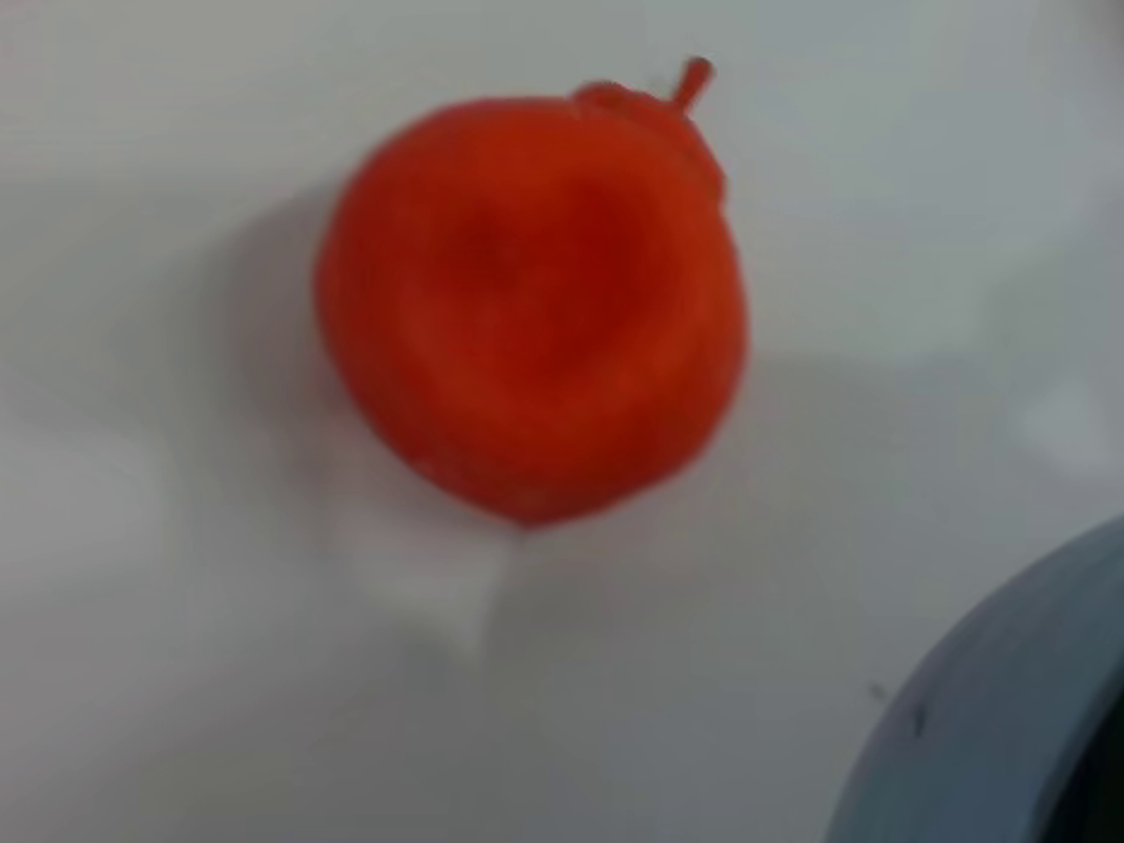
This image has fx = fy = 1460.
Query: I'd like to know the width of the red fruit at pixel (x=530, y=299).
Result: 0.08 m or so.
